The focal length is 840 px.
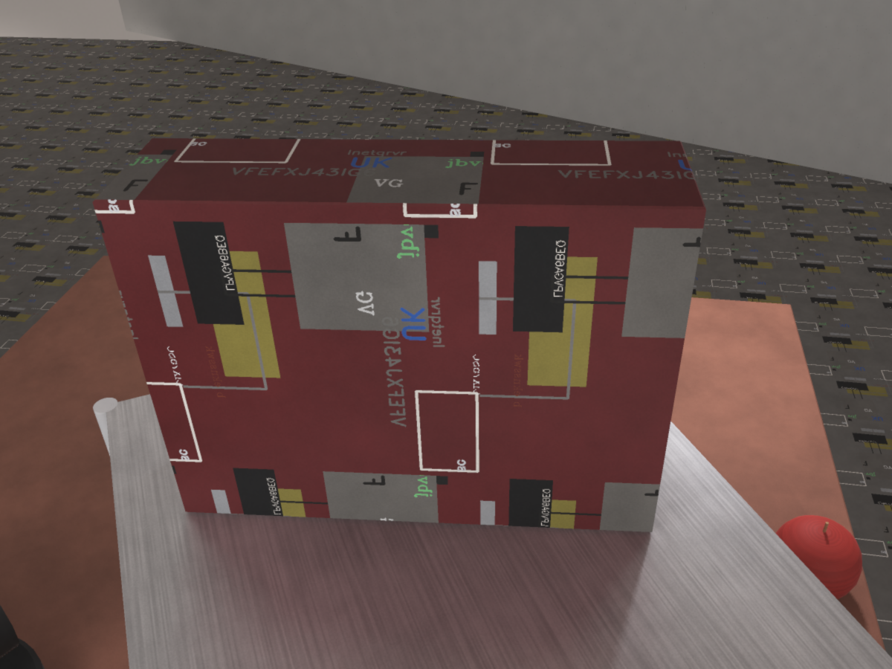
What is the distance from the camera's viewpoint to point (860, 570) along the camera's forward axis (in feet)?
2.241

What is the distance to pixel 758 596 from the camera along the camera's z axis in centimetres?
37.4

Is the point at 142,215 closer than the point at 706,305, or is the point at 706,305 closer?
the point at 142,215

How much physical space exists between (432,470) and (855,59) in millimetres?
3112

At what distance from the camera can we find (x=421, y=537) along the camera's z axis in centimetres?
40.7

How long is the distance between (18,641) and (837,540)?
0.623 meters

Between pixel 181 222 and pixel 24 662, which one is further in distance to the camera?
pixel 24 662

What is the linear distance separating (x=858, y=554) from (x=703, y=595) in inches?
15.05

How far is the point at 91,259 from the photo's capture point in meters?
2.802

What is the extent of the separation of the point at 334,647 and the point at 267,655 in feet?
0.092

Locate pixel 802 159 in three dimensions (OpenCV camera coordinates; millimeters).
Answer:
(1368, -672, 3224)

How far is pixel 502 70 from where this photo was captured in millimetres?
3758

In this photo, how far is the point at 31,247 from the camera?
287.7 cm

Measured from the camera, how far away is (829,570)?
67.0 centimetres

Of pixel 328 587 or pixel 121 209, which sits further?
pixel 328 587

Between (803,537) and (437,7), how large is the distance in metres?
3.515

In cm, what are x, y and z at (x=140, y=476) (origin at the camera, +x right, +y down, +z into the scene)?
(-16.2, 7.5, 44.7)

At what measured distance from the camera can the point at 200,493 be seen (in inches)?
16.36

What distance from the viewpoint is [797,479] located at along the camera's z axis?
2.706 ft

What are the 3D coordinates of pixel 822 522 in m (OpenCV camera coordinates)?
(0.312, 0.156, 0.695)

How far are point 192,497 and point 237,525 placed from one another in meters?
0.026

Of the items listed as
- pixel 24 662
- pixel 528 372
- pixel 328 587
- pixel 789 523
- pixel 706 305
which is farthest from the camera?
pixel 706 305

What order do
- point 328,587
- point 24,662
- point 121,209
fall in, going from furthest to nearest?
point 24,662
point 328,587
point 121,209
